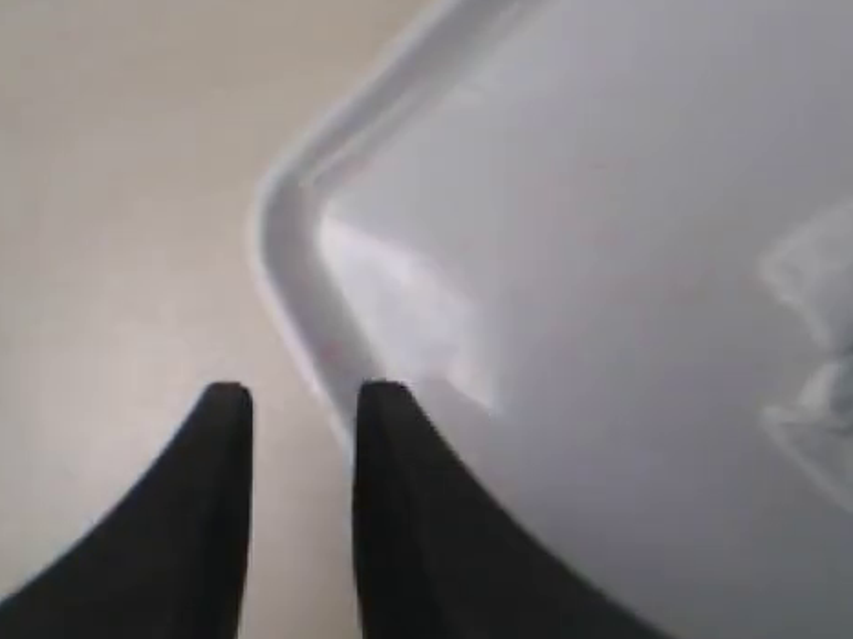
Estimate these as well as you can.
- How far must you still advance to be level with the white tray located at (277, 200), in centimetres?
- Something like 16.6 cm.
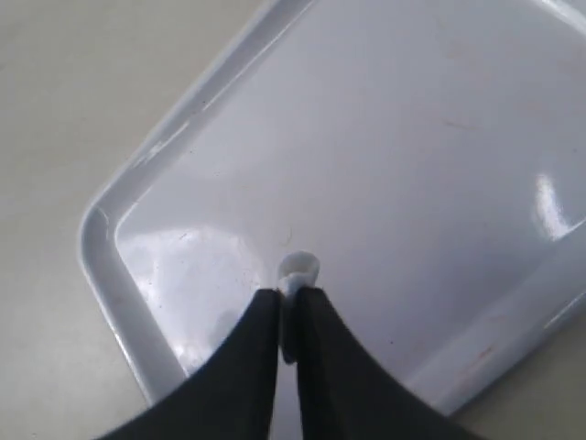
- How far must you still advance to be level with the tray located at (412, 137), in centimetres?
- Something like 9.3 cm.
